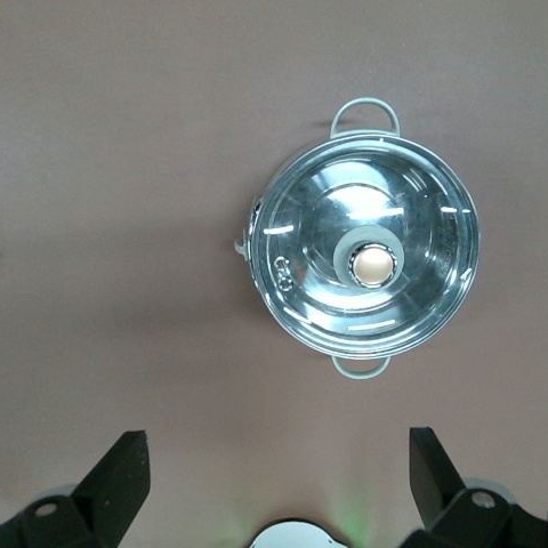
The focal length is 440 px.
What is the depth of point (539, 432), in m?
0.672
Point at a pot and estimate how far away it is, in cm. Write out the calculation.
Position in the image: (360, 244)
Edge pixels: (283, 326), (446, 163)
Apparent size = sqrt((446 - 283)^2 + (326 - 163)^2) = 231 px
Actual size ≈ 23.9 cm
Distance = focal length * actual size / apparent size = 440 * 23.9 / 231 = 45.5 cm
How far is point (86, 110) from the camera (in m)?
0.546
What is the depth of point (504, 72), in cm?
54.1
